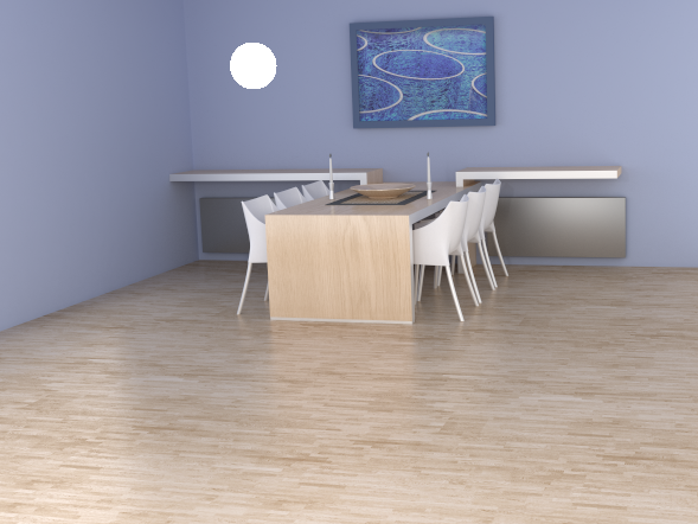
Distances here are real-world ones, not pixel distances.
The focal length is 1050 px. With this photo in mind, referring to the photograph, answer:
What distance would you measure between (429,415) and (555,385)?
78 centimetres

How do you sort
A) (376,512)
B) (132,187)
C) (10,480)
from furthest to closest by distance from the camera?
(132,187), (10,480), (376,512)

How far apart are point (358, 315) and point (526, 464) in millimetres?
2841

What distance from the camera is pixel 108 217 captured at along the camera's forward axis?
8.45 meters

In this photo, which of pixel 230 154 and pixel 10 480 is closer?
pixel 10 480

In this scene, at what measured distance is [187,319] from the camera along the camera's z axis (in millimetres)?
7324

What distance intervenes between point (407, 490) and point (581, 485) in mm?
671

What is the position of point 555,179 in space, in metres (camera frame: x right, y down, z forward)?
(1.73, -0.69, 8.74)

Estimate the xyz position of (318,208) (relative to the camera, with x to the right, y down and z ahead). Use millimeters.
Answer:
(-214, -378, 7378)

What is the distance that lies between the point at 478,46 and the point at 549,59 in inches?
23.7

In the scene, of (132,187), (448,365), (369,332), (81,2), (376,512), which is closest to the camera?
(376,512)

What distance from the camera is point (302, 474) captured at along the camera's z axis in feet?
14.0

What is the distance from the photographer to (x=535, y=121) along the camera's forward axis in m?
8.71

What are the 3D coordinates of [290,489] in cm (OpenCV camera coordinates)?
(-22, 88, 413)

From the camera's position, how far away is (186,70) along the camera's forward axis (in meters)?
9.63

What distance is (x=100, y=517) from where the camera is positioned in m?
3.96

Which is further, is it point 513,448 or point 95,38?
point 95,38

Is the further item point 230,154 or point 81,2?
point 230,154

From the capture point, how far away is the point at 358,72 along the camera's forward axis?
906cm

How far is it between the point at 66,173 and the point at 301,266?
207 centimetres

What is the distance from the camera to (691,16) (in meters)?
8.18

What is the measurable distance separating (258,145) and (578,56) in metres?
2.96

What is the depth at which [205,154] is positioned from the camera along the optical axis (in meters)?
9.74
